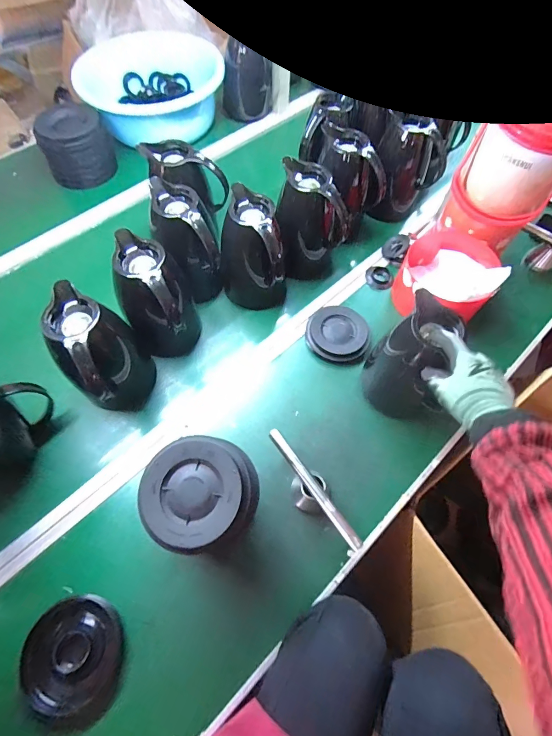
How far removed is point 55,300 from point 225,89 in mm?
843

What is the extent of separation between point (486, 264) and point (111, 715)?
91.2 cm

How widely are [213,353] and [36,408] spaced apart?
0.30 metres

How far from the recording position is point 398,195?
818 mm

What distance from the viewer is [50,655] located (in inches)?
18.92

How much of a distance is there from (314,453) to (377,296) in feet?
1.22

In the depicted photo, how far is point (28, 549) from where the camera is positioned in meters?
0.55

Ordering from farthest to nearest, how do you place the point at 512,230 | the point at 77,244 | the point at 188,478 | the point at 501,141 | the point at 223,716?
the point at 77,244 → the point at 512,230 → the point at 501,141 → the point at 223,716 → the point at 188,478

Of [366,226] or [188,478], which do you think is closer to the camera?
[188,478]

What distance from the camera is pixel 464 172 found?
67.4 centimetres

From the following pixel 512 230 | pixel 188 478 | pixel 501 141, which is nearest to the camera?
pixel 188 478

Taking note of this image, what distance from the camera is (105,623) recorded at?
0.50 metres

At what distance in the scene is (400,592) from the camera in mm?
632

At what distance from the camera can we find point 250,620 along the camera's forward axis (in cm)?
52.7

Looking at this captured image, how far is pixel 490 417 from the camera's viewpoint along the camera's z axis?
1.250ft

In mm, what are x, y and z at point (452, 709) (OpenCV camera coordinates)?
(201, 387, 414)

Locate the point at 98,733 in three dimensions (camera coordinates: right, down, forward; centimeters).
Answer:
(-22.0, 45.3, 45.2)

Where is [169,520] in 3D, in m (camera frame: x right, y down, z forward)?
(-0.113, 0.163, 0.389)

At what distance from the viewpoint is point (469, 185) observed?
26.88 inches

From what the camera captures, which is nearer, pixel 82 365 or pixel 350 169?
pixel 82 365

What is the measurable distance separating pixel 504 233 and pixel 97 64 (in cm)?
105.5

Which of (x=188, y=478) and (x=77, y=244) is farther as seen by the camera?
(x=77, y=244)

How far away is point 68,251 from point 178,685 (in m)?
0.82
